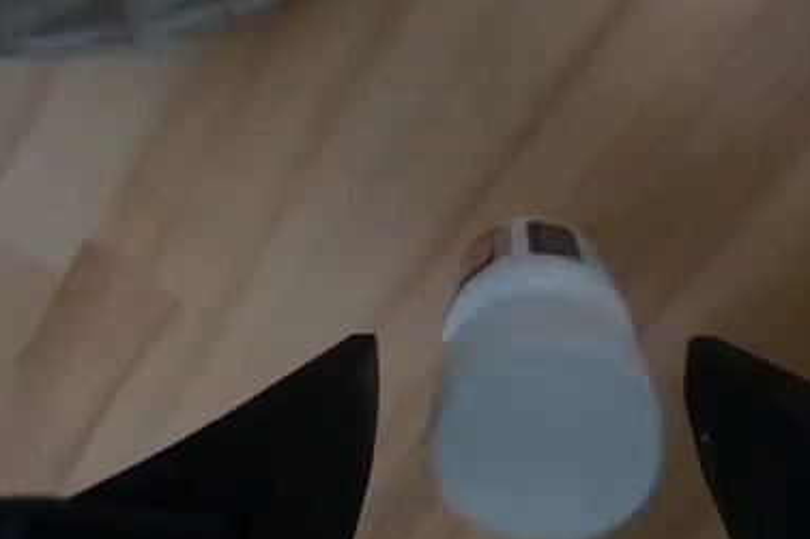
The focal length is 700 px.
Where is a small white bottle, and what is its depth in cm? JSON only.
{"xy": [544, 409], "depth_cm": 9.4}
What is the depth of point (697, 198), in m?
0.154
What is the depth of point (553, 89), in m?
0.148
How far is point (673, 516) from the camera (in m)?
0.177
